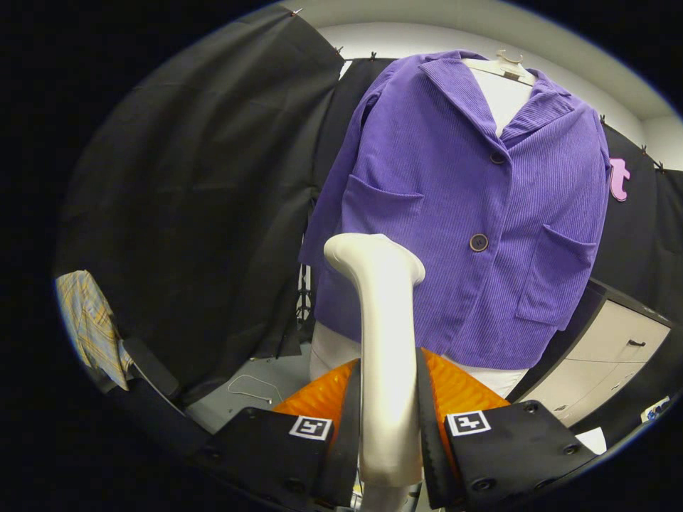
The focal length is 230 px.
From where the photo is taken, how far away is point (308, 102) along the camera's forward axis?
0.85m

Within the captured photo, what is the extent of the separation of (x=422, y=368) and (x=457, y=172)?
0.25 m

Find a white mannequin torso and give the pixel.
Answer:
[500, 96]

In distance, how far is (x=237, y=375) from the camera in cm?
94.8

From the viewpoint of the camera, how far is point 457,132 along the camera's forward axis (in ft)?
0.75

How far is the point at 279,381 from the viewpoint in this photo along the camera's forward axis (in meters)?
0.98

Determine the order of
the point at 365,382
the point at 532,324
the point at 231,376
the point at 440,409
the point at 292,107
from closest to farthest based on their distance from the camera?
the point at 440,409
the point at 365,382
the point at 532,324
the point at 292,107
the point at 231,376

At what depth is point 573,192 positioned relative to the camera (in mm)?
179

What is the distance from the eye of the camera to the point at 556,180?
0.614ft

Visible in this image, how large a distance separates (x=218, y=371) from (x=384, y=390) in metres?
1.12

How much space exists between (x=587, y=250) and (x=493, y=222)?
14.8cm

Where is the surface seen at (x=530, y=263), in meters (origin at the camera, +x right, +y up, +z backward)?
(0.221, -0.008, -0.210)

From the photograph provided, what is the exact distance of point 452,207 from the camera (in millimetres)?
245

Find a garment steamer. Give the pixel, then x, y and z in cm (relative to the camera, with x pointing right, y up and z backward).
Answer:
(383, 340), at (2.0, -5.1, -11.4)

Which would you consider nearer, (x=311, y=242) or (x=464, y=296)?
(x=464, y=296)

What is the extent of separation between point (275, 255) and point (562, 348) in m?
1.04

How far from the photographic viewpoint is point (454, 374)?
0.09 m

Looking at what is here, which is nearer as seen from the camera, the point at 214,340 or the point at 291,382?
the point at 214,340

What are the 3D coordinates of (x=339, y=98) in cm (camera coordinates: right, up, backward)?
(-7.9, 97.4, -98.8)
